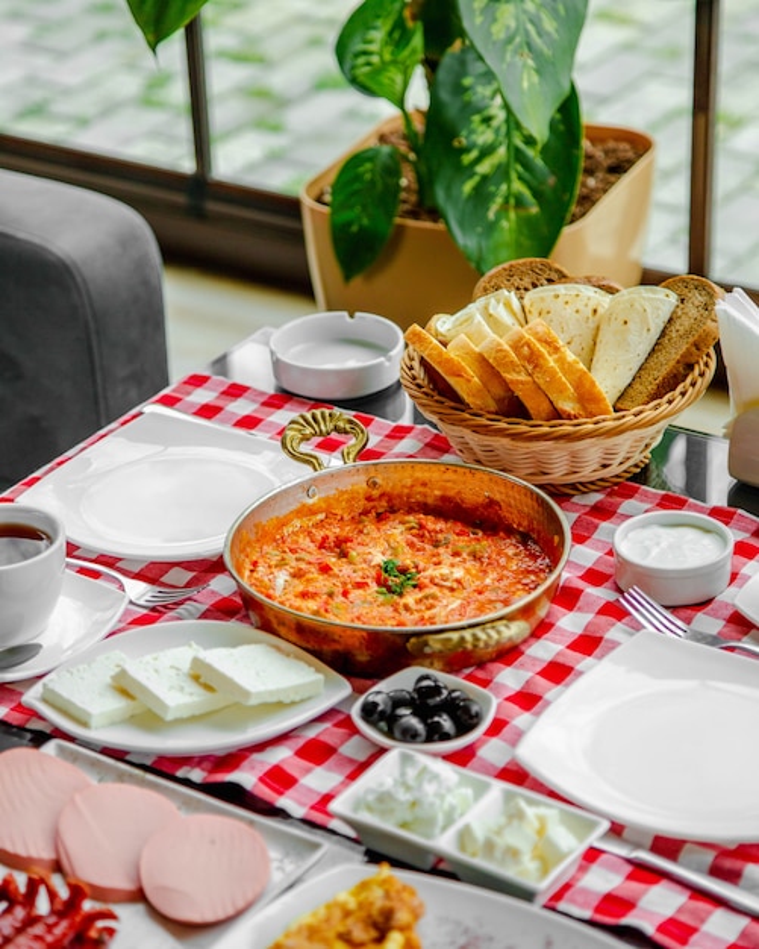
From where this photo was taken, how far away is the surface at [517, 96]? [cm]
192.8
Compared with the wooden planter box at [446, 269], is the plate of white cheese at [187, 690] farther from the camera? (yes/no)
no
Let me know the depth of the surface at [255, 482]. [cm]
158.7
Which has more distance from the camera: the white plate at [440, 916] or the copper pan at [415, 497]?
copper pan
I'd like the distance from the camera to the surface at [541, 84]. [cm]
194.8
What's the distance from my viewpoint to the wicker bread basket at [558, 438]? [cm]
150.0
